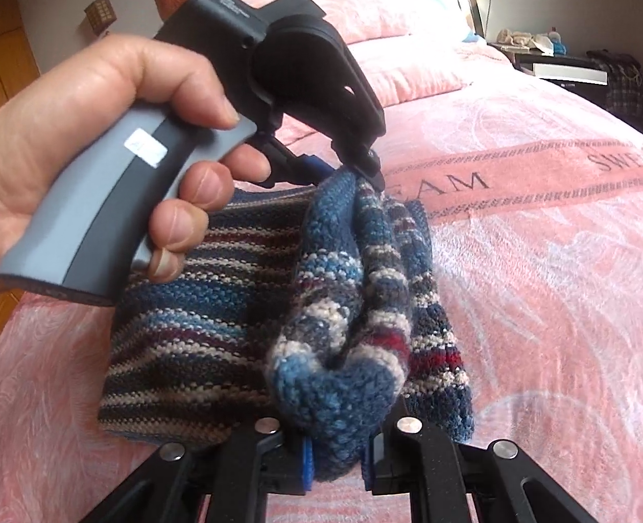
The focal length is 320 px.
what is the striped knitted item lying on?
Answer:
it's lying on a bed with a pink cover.
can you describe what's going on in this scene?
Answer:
a hand is holding a grey and black clamp-like tool that is pinching a striped knitted item on a bed with a pink cover. black gripper jaws reach in from the bottom and meet the near end of the knitted item. pink pillows and a dark piece of furniture with things on it are in the background.
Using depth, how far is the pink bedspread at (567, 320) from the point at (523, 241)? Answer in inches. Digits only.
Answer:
3.4
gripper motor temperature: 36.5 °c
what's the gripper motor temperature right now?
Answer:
the gripper motor is at 36.5 °c.
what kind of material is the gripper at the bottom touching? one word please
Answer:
knitwear
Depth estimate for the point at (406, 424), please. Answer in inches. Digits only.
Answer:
3.0
